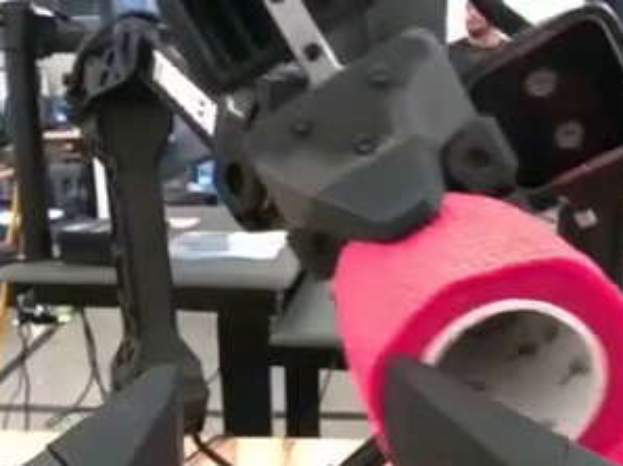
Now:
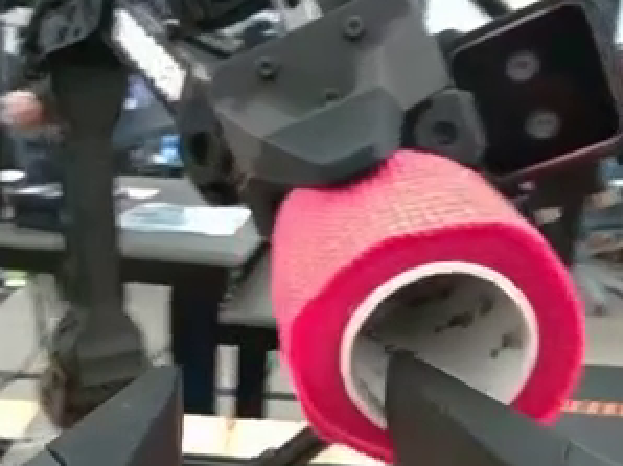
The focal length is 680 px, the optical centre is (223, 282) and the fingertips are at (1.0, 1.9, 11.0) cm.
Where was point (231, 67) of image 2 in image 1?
[266, 126]
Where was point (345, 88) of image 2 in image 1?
[379, 133]
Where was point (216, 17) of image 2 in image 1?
[240, 77]
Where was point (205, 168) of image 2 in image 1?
[241, 198]
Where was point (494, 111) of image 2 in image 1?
[519, 129]
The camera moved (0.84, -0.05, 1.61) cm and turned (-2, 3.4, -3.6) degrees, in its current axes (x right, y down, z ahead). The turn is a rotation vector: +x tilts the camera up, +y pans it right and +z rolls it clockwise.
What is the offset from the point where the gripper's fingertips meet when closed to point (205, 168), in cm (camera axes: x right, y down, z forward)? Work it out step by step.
Match in image 1: (241, 198)
Lens distortion: small
With the camera's turn undone = (241, 198) rotated by (2, -3.4, 3.6) degrees = (207, 174)
Disparity in y = 174 − 168 = 6 px, too small to triangulate
Depth ≈ 31.7 cm
Right of the camera = (x − centre x) × depth ÷ focal length = (205 − 223) × 31.7 ÷ 680 = -0.8 cm
Down from the camera = (y − centre y) × depth ÷ focal length = (168 − 282) × 31.7 ÷ 680 = -5.3 cm
From the fingertips = (right, down, depth) − fingertips = (-0.8, -5.3, 31.7) − (1.0, 1.9, 11.0) = (-1.8, -7.2, 20.7) cm
If I closed now, would that point be between the fingertips? no
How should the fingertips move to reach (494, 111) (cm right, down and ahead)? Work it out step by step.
Match in image 1: (519, 129)
Lens distortion: too large to triangulate
Depth ≈ 20.6 cm
Right of the camera = (x − centre x) × depth ÷ focal length = (494 − 223) × 20.6 ÷ 680 = 8.2 cm
Down from the camera = (y − centre y) × depth ÷ focal length = (111 − 282) × 20.6 ÷ 680 = -5.2 cm
From the fingertips = (right, down, depth) − fingertips = (8.2, -5.2, 20.6) − (1.0, 1.9, 11.0) = (7.2, -7.1, 9.6) cm
If I closed now, would that point be between the fingertips? no
